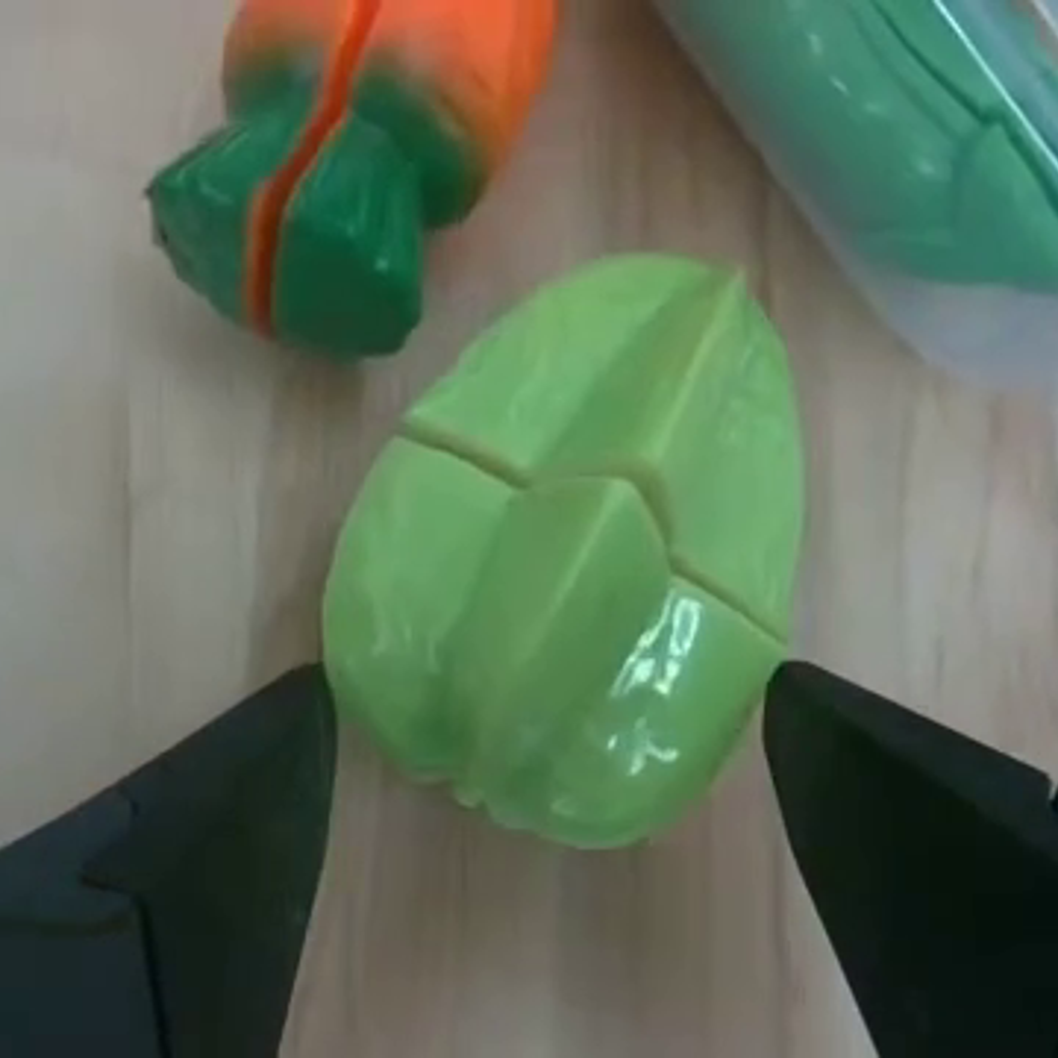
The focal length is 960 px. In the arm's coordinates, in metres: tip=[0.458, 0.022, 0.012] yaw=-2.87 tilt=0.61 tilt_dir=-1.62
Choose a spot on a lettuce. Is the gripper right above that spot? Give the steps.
Lettuce: at (574, 559)
Where the gripper would land: (556, 698)
Error right in the picture ≈ -0.003 m
Error up in the picture ≈ 0.013 m
Picture right, in the arm's axes = (cos(yaw), sin(yaw)) = (cos(-2.87), sin(-2.87)) = (-0.963, -0.268)
Picture up, in the arm's axes = (-sin(yaw), cos(yaw)) = (0.268, -0.963)
Move = error right * picture right + error up * picture up = -0.003 * (-0.963, -0.268) + 0.013 * (0.268, -0.963) = (0.006, -0.012) m
New position = tip + move = (0.458, 0.022) + (0.006, -0.012) = (0.464, 0.010) m
Distance to move = sqrt(0.006^2 + (-0.012)^2) = 0.013 m
Lined up (within 0.02 m)? 0.013 < 0.02, so yes
